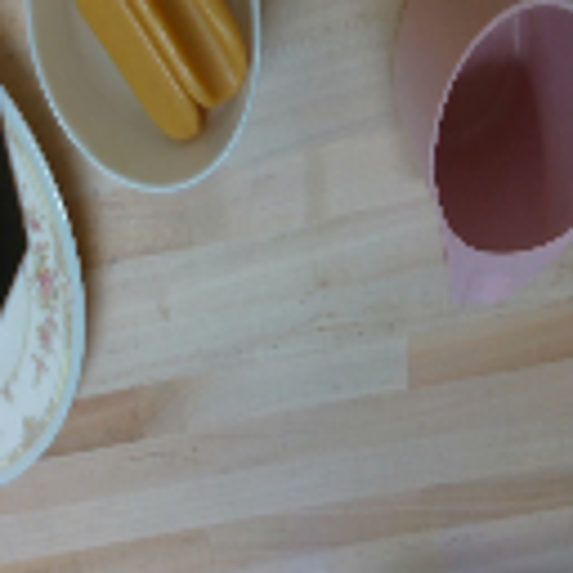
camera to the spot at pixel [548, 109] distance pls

The camera is 281 mm from the spot at pixel [548, 109].

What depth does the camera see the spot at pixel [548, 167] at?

It's 267 mm away.

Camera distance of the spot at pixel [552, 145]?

Maybe 272 mm.

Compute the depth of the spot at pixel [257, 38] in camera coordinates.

Roughly 275 mm.

